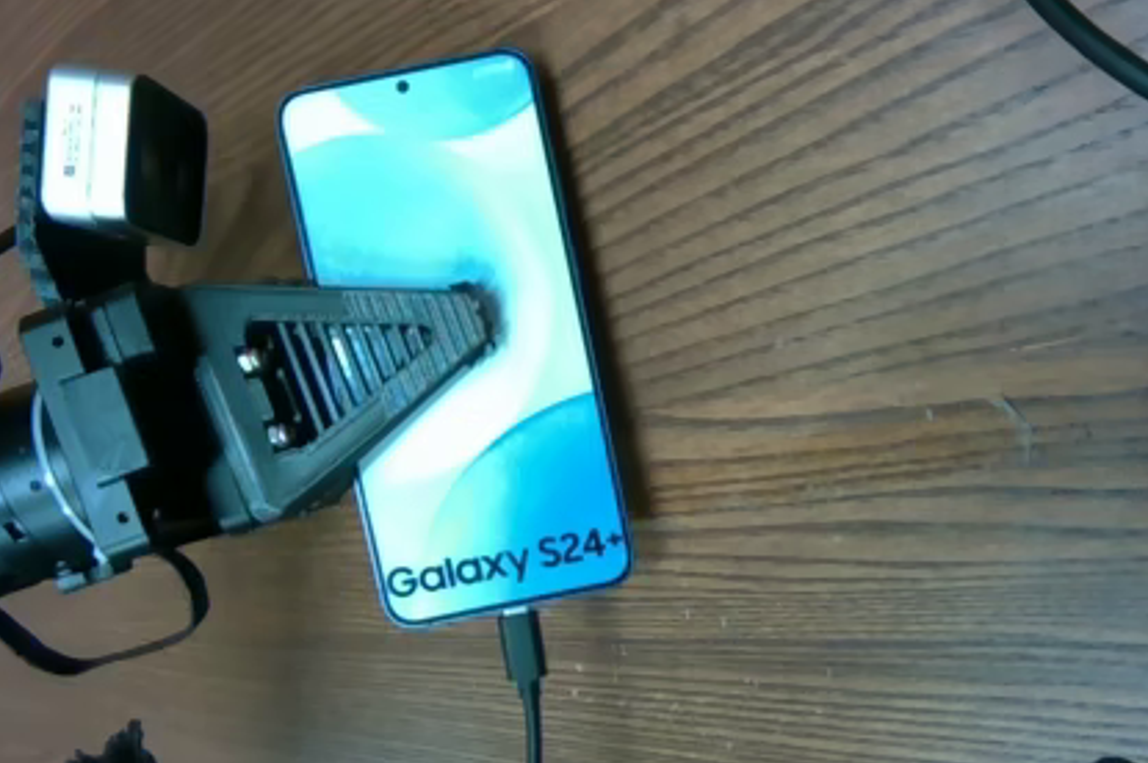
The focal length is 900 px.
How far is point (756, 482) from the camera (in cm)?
25.9
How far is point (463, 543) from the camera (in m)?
0.280
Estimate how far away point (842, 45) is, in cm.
21.7
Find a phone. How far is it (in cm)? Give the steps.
Location: (424, 186)
Endpoints: (402, 69), (510, 606)
Apparent size = sqrt((510 - 402)^2 + (606 - 69)^2) = 548 px
Actual size: about 16.4 cm
Distance from the camera = focal length * actual size / apparent size = 900 * 16.4 / 548 = 26.9 cm
